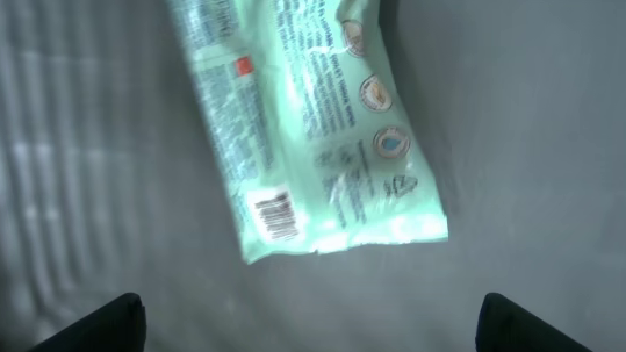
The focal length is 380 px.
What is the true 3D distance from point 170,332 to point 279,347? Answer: 5.5 centimeters
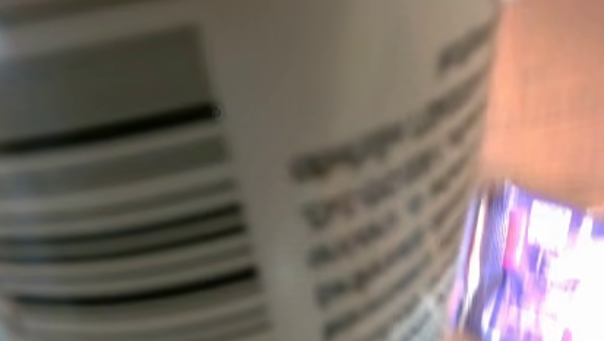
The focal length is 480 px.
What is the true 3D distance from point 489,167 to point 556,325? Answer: 14.6 centimeters
